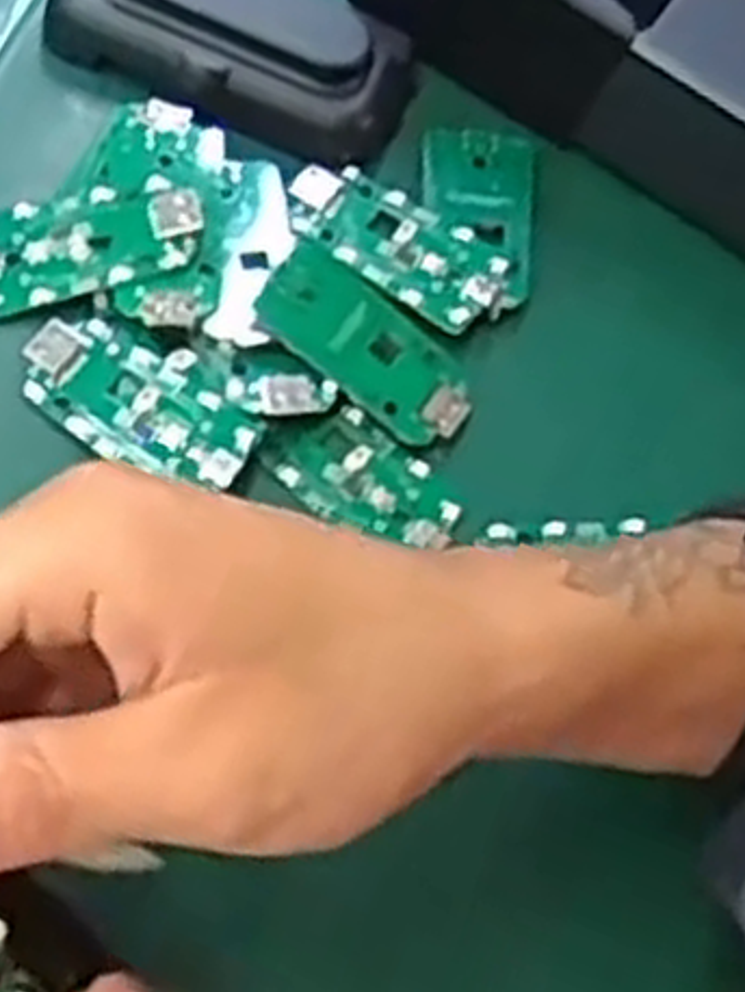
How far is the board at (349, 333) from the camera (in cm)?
42.8
